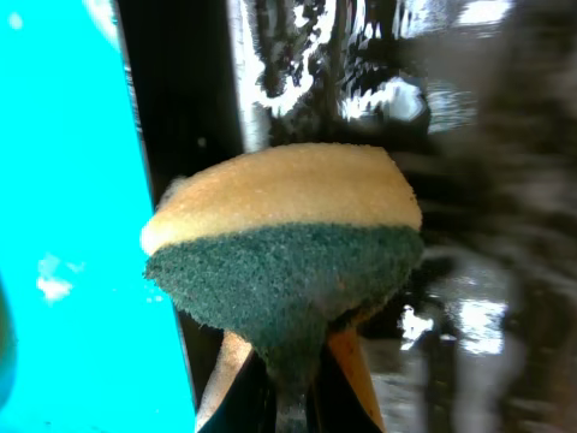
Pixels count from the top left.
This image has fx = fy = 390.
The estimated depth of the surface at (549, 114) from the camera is 90 millimetres.
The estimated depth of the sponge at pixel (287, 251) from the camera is 74 millimetres.
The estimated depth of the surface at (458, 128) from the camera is 96 millimetres.
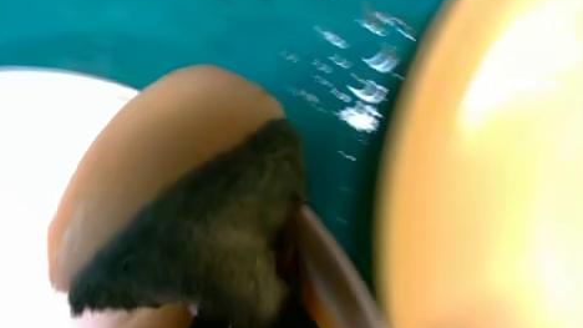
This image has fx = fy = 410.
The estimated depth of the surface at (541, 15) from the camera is 109 millimetres.
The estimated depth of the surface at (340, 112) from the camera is 111 millimetres.
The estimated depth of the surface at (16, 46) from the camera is 111 millimetres.
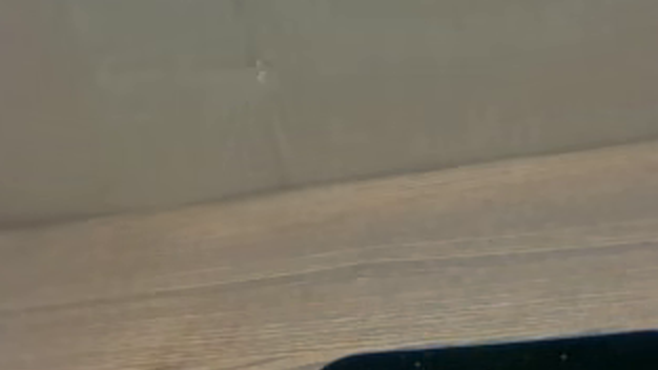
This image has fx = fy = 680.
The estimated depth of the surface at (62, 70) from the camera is 640 millimetres.
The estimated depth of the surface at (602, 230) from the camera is 474 millimetres.
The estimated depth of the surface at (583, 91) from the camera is 576 millimetres.
